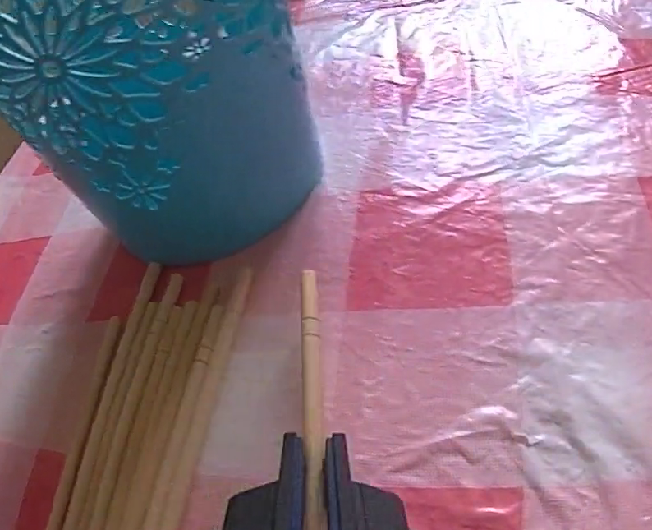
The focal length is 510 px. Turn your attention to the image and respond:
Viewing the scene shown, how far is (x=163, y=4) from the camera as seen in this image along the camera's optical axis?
118 millimetres

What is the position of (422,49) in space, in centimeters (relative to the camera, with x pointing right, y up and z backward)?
(5.3, 12.0, -25.9)

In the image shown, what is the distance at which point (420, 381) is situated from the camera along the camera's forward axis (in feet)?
0.464

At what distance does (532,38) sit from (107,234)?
0.806 feet

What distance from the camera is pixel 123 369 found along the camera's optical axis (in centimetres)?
17.2

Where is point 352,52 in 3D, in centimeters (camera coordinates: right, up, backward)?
(1.6, 12.4, -27.5)

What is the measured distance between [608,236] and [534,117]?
7.2cm

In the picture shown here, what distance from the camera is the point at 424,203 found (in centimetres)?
18.6

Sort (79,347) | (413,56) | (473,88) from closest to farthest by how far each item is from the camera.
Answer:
(79,347) < (473,88) < (413,56)

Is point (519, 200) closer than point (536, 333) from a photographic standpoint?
No

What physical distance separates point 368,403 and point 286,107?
0.104 meters

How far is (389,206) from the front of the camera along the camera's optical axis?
190mm

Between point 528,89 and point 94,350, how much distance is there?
22.2cm

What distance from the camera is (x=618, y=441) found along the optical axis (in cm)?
11.2

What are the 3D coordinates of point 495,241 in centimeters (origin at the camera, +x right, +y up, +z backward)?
(5.8, 0.9, -16.6)

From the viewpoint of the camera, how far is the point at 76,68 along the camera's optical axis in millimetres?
121

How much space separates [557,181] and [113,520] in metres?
0.195

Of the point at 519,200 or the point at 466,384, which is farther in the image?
the point at 519,200

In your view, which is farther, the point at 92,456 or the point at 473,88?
the point at 473,88

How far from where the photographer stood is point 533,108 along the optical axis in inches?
8.14

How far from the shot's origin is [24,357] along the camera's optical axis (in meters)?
0.191

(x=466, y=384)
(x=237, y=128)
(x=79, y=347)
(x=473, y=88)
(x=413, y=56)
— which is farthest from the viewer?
(x=413, y=56)

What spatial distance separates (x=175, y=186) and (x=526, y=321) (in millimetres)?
121
